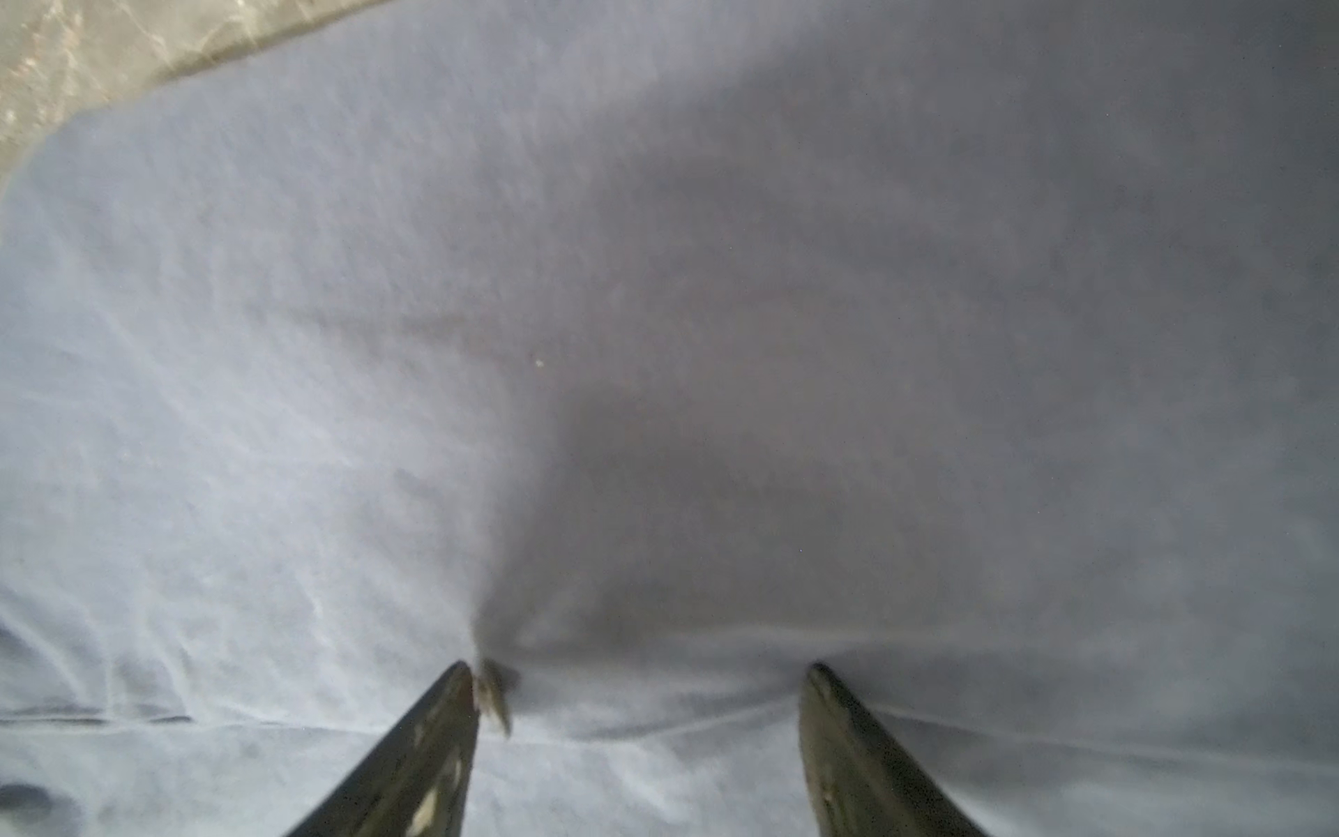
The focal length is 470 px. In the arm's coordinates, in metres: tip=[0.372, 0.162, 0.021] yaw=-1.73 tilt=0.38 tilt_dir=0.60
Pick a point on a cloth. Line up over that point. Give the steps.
Cloth: at (653, 350)
Spot straight below the gripper: (655, 649)
Offset right in the picture ≈ 0.000 m
Offset up in the picture ≈ 0.062 m
Picture right, in the arm's axes = (cos(yaw), sin(yaw)) = (cos(-1.73), sin(-1.73)) = (-0.159, -0.987)
Picture up, in the arm's axes = (-sin(yaw), cos(yaw)) = (0.987, -0.159)
Move = offset right × picture right + offset up × picture up = 0.000 × (-0.159, -0.987) + 0.062 × (0.987, -0.159) = (0.061, -0.010) m
Target = tip + move = (0.372, 0.162) + (0.061, -0.010) = (0.433, 0.152) m
Distance to move = √(0.061² + (-0.010)²) = 0.062 m
Lined up before the move (within 0.02 m)? 0.062 ≥ 0.02, so no
